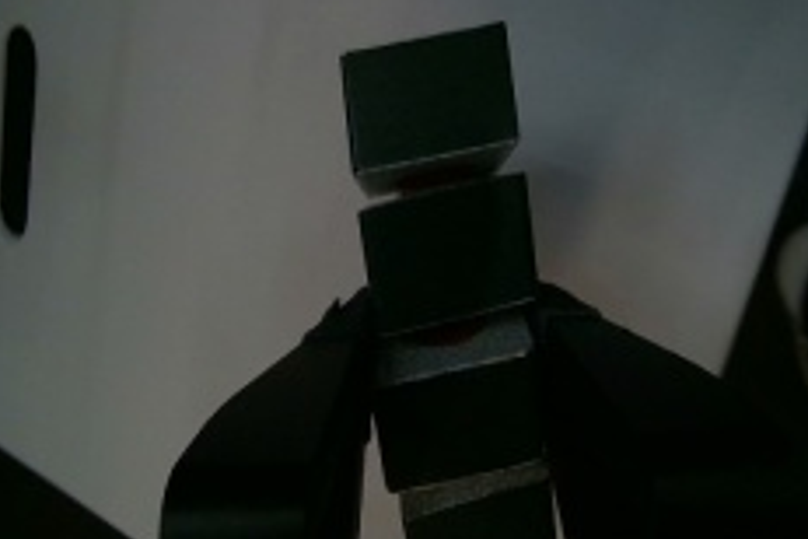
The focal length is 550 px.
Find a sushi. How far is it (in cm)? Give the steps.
Location: (435, 131)
Opposite edges: (347, 127), (512, 94)
Size in pixels = √((512 − 347)² + (127 − 94)²) = 168 px
Actual size ≈ 3.4 cm
Depth = focal length × actual size / size in pixels = 550 × 3.4 / 168 = 11.1 cm
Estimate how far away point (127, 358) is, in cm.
28.2
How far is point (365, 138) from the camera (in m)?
0.11
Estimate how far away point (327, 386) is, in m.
0.09
